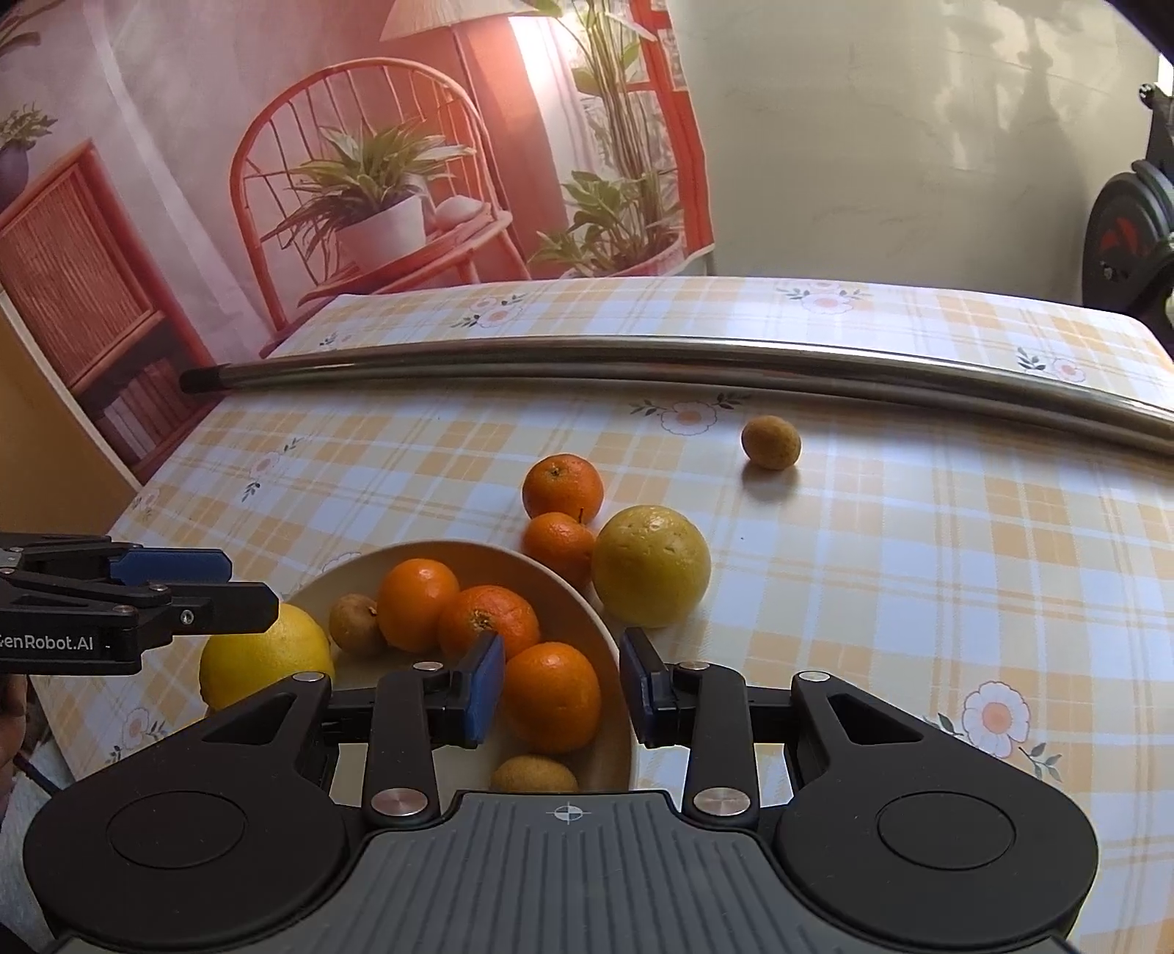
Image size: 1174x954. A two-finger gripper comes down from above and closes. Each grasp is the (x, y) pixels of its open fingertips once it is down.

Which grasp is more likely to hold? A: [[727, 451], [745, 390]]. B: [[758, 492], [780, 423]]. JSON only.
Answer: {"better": "B", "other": "slips"}

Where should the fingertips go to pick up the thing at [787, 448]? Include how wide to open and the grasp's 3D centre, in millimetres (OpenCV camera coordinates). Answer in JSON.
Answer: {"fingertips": [[732, 441], [811, 470]], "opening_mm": 44, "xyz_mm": [101, -28, 254]}

